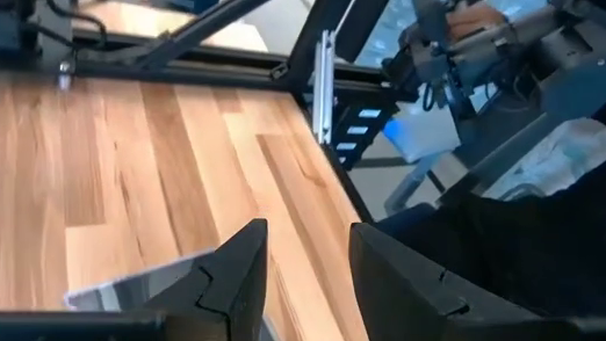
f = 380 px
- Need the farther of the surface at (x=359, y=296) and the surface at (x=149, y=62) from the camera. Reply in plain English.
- That's the surface at (x=149, y=62).
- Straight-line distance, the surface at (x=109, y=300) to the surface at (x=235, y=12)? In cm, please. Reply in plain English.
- It comes to 35.2 centimeters.
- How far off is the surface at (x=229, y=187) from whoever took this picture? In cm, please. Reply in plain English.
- Close to 42.6 centimeters.
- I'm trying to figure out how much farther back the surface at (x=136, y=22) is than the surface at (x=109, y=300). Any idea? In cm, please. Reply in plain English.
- About 25.5 centimeters further away.
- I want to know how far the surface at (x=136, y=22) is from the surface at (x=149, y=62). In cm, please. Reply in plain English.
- approx 13.3 centimeters
